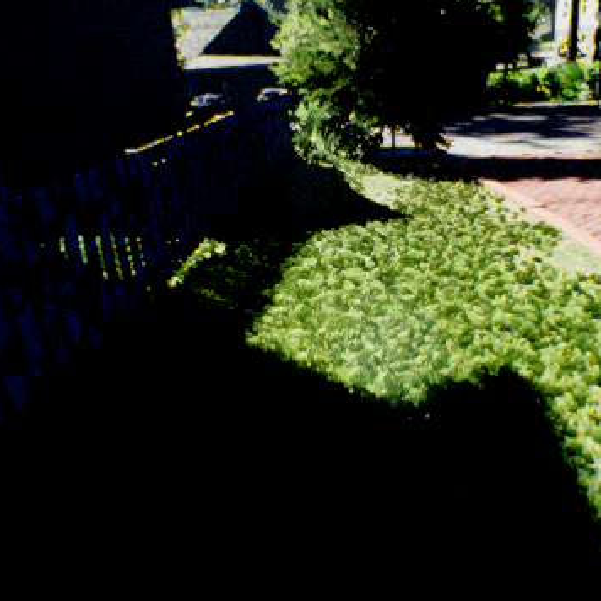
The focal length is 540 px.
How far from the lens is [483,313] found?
415 centimetres

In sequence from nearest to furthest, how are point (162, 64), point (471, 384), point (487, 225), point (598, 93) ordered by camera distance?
point (471, 384) → point (487, 225) → point (162, 64) → point (598, 93)

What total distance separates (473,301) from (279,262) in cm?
219

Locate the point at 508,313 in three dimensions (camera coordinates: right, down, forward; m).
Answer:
(1.64, 0.09, 4.14)

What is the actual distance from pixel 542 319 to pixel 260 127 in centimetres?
647

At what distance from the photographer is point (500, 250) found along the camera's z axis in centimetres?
554

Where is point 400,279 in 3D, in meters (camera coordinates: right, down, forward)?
(0.95, -0.22, 4.97)

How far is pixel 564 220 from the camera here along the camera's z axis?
22.2ft

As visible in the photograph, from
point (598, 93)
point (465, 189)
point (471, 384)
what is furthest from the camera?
point (598, 93)

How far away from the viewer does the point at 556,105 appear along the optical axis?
27419mm

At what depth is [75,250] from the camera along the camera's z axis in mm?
3637

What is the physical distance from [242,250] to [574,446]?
4.33 meters

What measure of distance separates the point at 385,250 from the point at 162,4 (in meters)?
10.2

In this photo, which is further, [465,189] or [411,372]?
[465,189]

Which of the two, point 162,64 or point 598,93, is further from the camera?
point 598,93

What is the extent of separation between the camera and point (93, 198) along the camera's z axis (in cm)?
386

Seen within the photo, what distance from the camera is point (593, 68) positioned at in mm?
29165

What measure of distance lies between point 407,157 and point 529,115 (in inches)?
481

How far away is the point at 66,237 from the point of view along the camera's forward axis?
11.7 ft

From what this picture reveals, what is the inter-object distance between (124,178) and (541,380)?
3.34 metres

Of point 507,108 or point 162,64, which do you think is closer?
point 162,64

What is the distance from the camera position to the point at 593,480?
2.45 m

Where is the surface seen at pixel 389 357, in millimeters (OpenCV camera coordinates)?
(587, 348, 3516)
